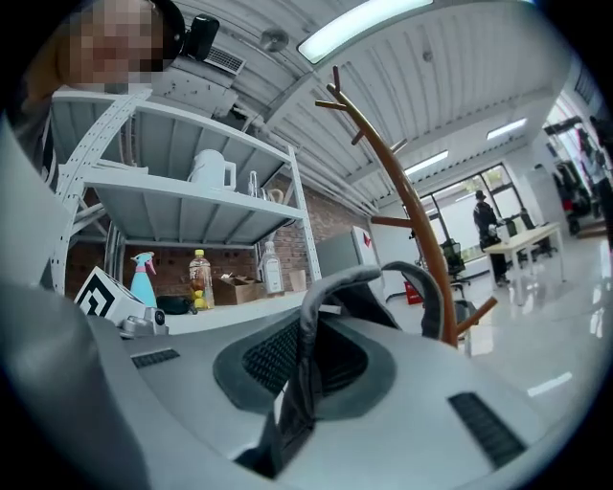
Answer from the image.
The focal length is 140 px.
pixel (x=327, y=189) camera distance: 2.50 meters
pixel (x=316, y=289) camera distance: 0.10 meters
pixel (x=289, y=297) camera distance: 0.54 meters
